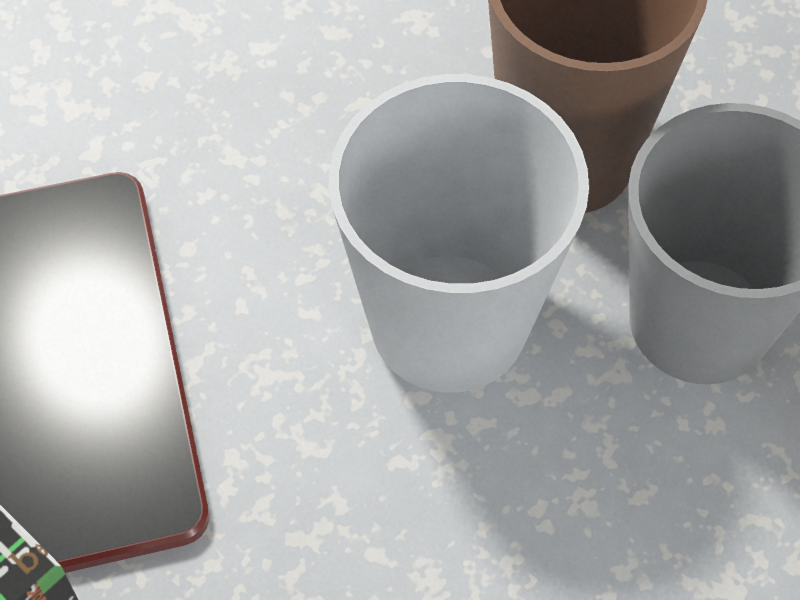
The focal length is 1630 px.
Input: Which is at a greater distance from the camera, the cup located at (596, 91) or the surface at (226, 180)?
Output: surface at (226, 180)
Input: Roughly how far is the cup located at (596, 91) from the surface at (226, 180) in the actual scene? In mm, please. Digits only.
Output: 152
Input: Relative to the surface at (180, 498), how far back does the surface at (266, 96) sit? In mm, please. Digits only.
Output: 86
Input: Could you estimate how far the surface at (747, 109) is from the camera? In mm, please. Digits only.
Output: 508
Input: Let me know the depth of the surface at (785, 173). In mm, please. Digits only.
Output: 520
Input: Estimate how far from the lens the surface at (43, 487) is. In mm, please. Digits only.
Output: 522
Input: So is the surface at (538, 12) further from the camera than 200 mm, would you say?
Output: yes
